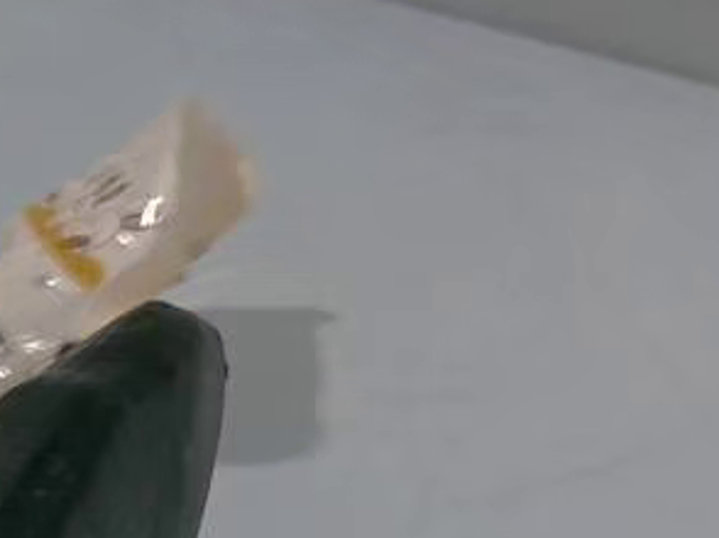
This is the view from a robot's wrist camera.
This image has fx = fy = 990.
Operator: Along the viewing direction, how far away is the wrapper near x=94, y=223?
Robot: ~10.1 inches
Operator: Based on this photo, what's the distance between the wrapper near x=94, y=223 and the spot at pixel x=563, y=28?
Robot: ~25.4 inches
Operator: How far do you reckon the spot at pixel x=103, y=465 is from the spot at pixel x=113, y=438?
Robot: ~0.1 inches
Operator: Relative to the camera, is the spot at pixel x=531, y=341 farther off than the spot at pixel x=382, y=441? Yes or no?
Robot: yes
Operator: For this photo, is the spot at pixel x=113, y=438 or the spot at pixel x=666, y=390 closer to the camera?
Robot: the spot at pixel x=113, y=438
